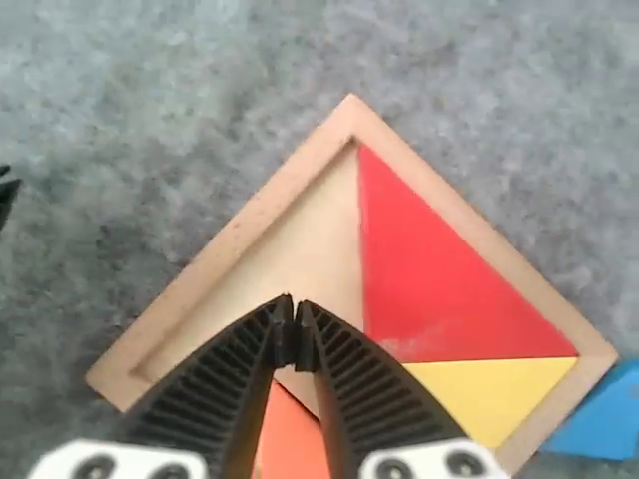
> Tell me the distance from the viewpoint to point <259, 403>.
3.9 in
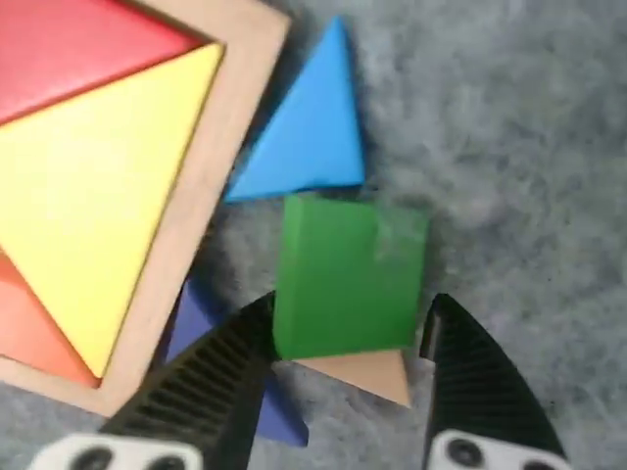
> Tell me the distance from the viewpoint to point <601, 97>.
3.9 in
